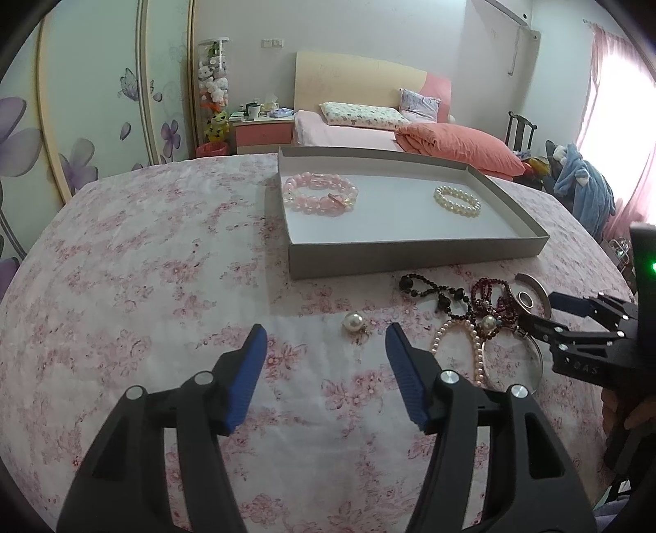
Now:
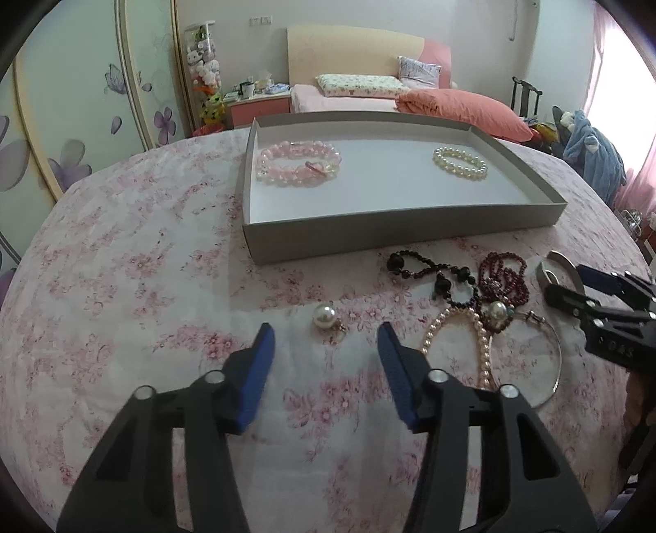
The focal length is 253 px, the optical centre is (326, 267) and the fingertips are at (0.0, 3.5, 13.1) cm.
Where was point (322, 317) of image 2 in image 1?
[351, 322]
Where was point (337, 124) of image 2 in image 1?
[350, 159]
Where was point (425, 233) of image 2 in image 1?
[428, 261]
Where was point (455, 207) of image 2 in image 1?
[453, 240]
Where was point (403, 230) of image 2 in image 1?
[410, 258]
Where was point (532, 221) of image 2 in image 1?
[517, 252]
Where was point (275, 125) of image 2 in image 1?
[296, 155]
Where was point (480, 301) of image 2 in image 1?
[474, 314]
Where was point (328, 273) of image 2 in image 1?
[352, 289]
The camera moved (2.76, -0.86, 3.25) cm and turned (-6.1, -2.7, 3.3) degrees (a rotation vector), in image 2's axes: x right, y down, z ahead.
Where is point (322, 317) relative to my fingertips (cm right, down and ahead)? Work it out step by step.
Same point in image 1: (351, 322)
Lens distortion: small
Without the rotation = (351, 322) rotated by (6.1, 2.7, -3.3) degrees = (365, 293)
Disparity in x = 365 − 322 = 43 px
Pixels from centre = 365 − 326 = 39 px
Depth = (focal length × move right − pixels from centre × move ahead) ÷ disparity = (253 × 2.76 − 39 × 3.25) ÷ 43 = (698.28 − 126.75) ÷ 43 = 571.53 ÷ 43 = 13.3 cm
Right of the camera = (x − centre x) × depth ÷ focal length = (322 − 326) × 13.3 ÷ 253 = -0.2 cm
Down from the camera = (y − centre y) × depth ÷ focal length = (317 − 267) × 13.3 ÷ 253 = 2.6 cm
From the fingertips = (right, down, depth) − fingertips = (-0.2, 2.6, 13.3) − (0.0, 3.5, 13.1) = (-0.2, -0.9, 0.2) cm
If I closed now, would that point be between the fingertips? yes
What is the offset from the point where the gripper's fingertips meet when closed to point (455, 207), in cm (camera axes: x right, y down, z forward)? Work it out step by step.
Same point in image 1: (453, 240)
Lens distortion: too large to triangulate
Estimated depth ≈ 14.9 cm
Right of the camera ≈ 8.6 cm
Down from the camera ≈ -4.0 cm
From the fingertips = (right, down, depth) − fingertips = (8.6, -4.0, 14.9) − (0.0, 3.5, 13.1) = (8.6, -7.5, 1.8) cm
If I closed now, would that point be between the fingertips? no
